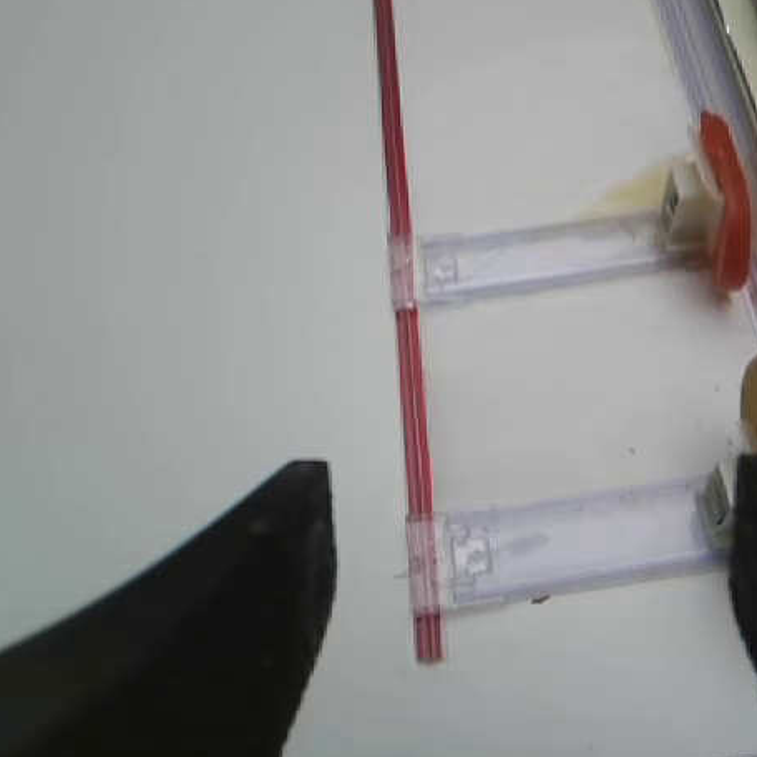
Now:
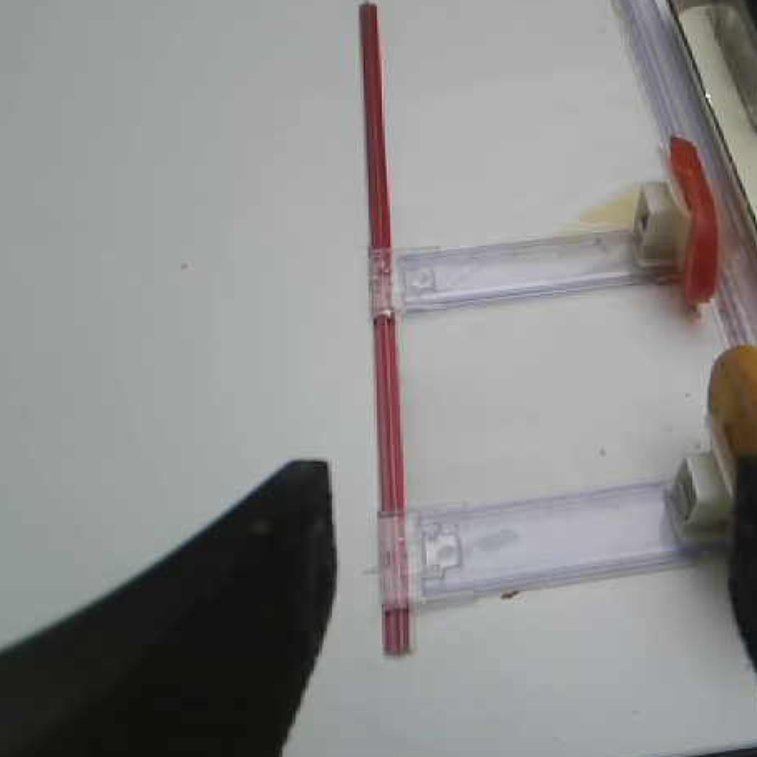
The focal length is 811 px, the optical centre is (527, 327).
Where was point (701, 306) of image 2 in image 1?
[732, 293]
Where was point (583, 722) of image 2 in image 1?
[615, 729]
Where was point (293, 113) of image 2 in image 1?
[304, 89]
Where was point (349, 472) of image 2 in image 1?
[374, 474]
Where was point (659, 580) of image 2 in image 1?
[690, 584]
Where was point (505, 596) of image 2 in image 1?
[535, 601]
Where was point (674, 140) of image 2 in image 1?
[705, 115]
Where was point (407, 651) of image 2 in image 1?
[439, 658]
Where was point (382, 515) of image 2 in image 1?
[410, 519]
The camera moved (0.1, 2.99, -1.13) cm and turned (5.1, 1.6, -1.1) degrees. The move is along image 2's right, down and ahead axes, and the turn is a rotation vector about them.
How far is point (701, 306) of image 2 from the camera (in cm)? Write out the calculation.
In image 1: (732, 293)
Lens distortion: small
With the camera's turn undone = (732, 293) rotated by (-5.1, -1.6, 1.1) degrees = (708, 369)
Shift in y = 369 - 306 = 63 px
Pixels from centre = 369 - 327 = 42 px
Depth = (focal length * move down - pixels from centre * move ahead) / shift = (811 * 2.99 - 42 * (-1.13)) / 63 = (2424.89 - (-47.46)) / 63 = 2472.35 / 63 = 39.2 cm
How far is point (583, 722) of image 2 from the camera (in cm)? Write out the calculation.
In image 1: (615, 729)
Lens distortion: small
With the camera's turn undone = (615, 729) rotated by (-5.1, -1.6, 1.1) degrees = (587, 824)
Shift in y = 824 - 722 = 102 px
Pixels from centre = 824 - 327 = 497 px
Depth = (focal length * move down - pixels from centre * move ahead) / shift = (811 * 2.99 - 497 * (-1.13)) / 102 = (2424.89 - (-561.61)) / 102 = 2986.5 / 102 = 29.3 cm
